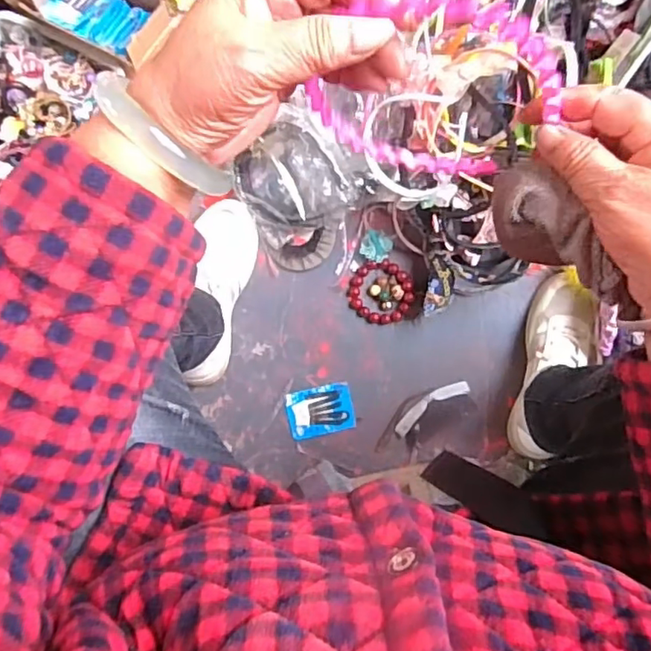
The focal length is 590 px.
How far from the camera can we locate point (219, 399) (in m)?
0.816

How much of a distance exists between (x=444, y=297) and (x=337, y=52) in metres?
0.520

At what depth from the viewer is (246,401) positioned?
0.816 meters

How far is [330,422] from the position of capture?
80.9 centimetres

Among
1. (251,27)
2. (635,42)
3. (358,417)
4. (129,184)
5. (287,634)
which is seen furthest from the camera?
(358,417)

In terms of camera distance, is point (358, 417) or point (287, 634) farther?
point (358, 417)

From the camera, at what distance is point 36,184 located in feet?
0.839

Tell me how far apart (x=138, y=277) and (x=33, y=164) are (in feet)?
0.209

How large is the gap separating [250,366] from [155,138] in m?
0.568

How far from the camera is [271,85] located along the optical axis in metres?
0.244

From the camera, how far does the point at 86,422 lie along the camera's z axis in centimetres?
28.5

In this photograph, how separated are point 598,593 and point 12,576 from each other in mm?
247

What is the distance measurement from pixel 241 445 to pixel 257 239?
282 mm

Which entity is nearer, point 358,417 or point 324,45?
point 324,45

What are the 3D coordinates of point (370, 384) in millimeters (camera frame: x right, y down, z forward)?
(63, 80, 805)

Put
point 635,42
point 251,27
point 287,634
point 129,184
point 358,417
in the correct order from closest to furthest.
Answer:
point 287,634 < point 251,27 < point 129,184 < point 635,42 < point 358,417

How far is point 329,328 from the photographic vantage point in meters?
0.800

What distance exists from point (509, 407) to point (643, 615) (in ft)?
1.827

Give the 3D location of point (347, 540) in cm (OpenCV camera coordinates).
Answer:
(1.1, 10.1, 27.8)

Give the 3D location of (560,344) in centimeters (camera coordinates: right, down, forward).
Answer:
(29.2, 2.3, 71.6)

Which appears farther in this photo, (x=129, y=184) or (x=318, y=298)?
(x=318, y=298)

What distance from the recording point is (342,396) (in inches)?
31.64

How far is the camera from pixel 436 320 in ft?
2.602
